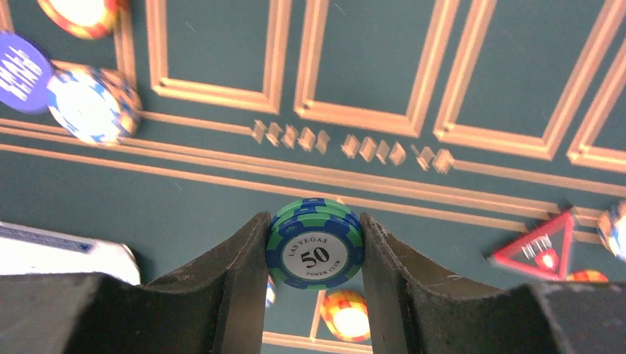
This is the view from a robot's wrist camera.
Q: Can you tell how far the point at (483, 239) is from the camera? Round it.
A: Roughly 9 in.
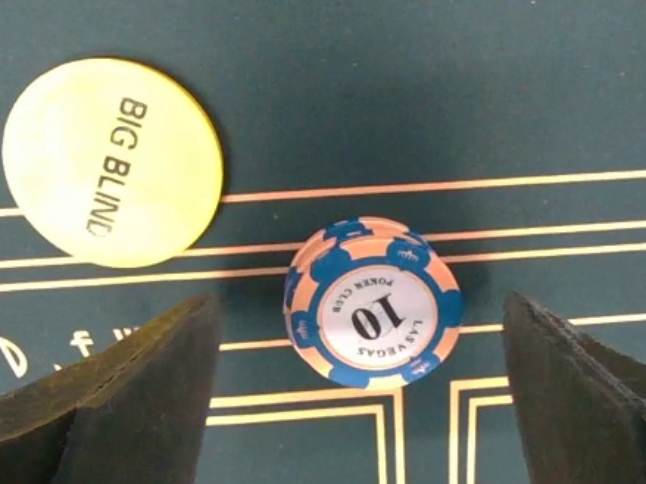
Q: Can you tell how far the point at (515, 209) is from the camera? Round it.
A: Roughly 6 in.
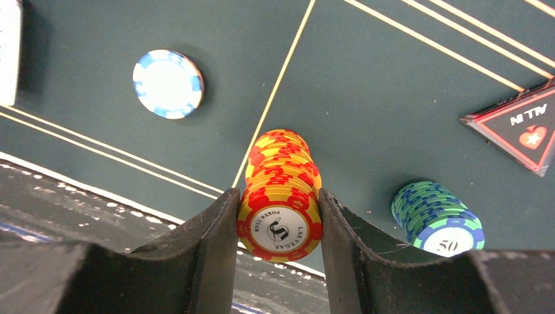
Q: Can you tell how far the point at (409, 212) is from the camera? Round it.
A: Roughly 7 in.
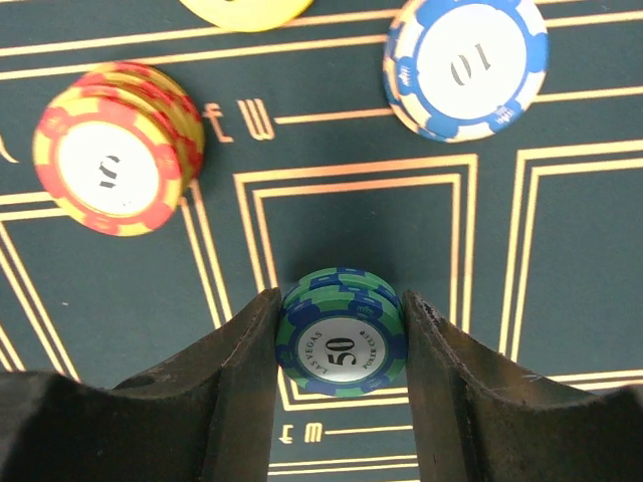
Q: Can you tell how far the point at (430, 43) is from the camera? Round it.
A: Roughly 4 in.
